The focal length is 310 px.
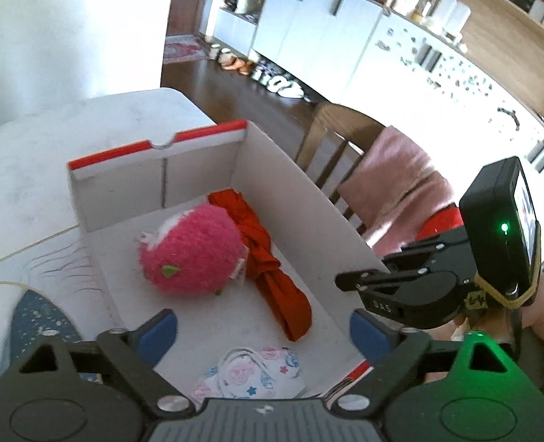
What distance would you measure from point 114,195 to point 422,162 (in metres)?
0.557

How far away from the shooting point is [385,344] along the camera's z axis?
9.5 cm

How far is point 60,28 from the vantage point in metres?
0.730

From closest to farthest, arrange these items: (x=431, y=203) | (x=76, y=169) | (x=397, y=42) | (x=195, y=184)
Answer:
(x=76, y=169)
(x=195, y=184)
(x=431, y=203)
(x=397, y=42)

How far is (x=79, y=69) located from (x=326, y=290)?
1204mm

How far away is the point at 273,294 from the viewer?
0.959ft

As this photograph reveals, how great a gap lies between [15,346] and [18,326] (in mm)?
22

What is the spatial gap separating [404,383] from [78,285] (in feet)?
1.021

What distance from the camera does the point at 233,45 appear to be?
245.4 cm

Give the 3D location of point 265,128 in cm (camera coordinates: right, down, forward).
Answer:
(-3.7, -58.5, 188.0)

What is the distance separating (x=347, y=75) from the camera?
179.2 cm

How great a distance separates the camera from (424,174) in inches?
22.24

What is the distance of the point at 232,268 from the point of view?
0.270 m

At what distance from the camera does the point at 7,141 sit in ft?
1.146

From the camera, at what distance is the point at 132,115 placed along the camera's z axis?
46.2 cm

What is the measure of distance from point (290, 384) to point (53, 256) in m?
0.289

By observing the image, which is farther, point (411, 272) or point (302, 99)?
point (302, 99)

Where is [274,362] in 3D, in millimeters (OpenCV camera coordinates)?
(3, 138, 280)

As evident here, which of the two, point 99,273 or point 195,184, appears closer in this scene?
point 99,273

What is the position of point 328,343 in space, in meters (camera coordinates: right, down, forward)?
(0.062, 0.131, 0.309)

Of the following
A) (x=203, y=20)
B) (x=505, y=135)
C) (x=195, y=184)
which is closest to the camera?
(x=195, y=184)

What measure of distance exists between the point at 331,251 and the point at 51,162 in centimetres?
39.6
